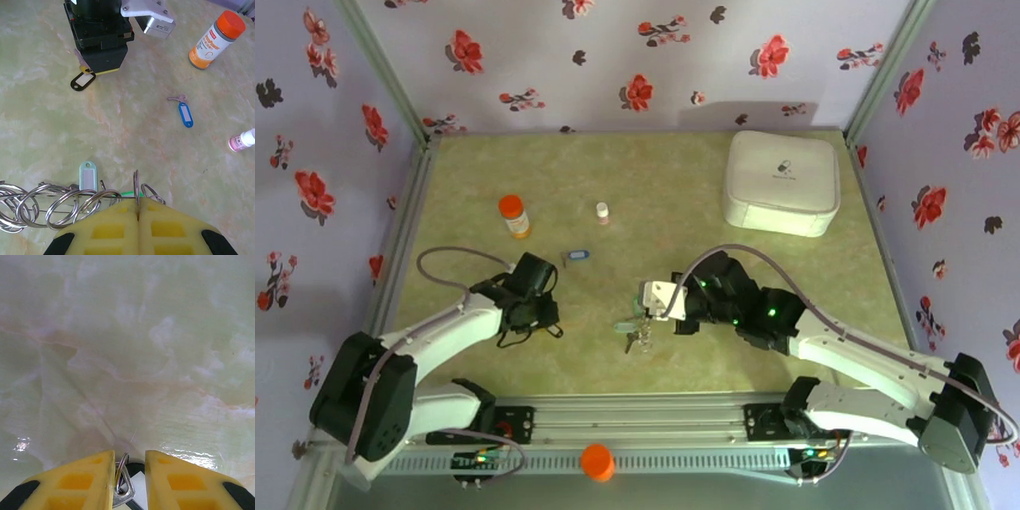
Q1. whats closer to the camera the green-headed key at (88, 175) or the blue key at (186, 114)
Return JSON.
A1. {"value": "green-headed key"}

Q2. whats closer to the camera the orange-capped bottle at (215, 39) or pixel (19, 240)
Return JSON.
A2. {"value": "pixel (19, 240)"}

Q3. whats closer to the camera pixel (116, 228) or the small white bottle at (244, 141)
Return JSON.
A3. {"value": "pixel (116, 228)"}

Q4. whats closer to the camera pixel (112, 164) or pixel (102, 219)
Return JSON.
A4. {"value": "pixel (102, 219)"}

Q5. whats closer to the camera pixel (79, 48) or pixel (191, 108)
Return JSON.
A5. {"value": "pixel (79, 48)"}

Q6. What depth does the camera see pixel (198, 171) at? Use mm. Return JSON.
A6. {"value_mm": 333}

